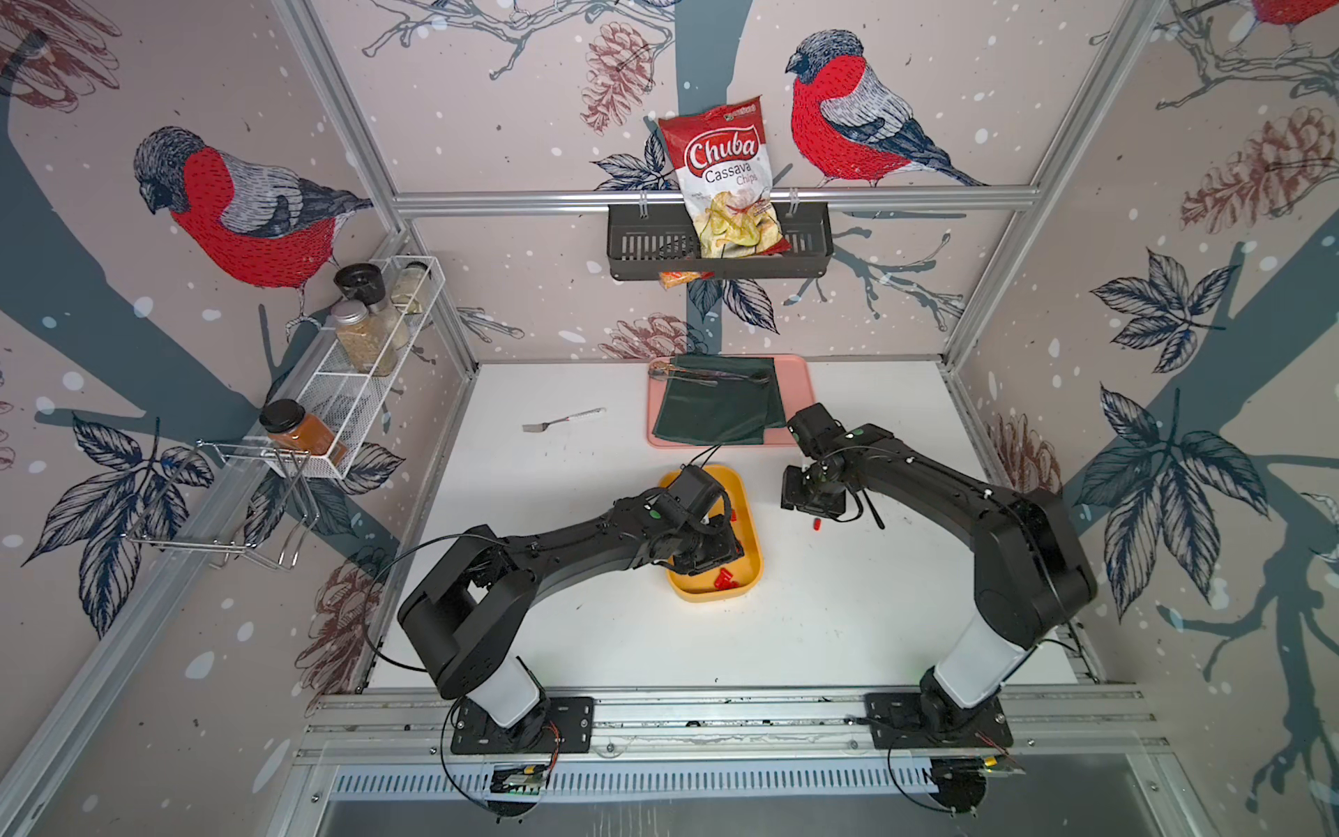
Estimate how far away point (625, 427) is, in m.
1.097
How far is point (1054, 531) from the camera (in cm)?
48.4
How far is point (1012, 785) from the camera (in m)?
0.703
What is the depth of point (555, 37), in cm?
77.9
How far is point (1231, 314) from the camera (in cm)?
63.0
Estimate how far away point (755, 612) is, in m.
0.855
